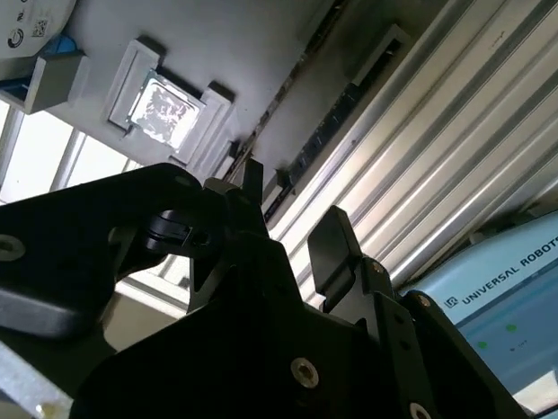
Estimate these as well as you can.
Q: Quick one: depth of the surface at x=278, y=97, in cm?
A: 22.0 centimetres
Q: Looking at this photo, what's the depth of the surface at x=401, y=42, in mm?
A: 188 millimetres
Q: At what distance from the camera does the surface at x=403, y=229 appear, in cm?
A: 27.5 centimetres
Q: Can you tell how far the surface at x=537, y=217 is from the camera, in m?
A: 0.245 metres
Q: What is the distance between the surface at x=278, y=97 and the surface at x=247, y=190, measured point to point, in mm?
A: 114 millimetres
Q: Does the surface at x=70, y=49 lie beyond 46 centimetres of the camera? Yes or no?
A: No
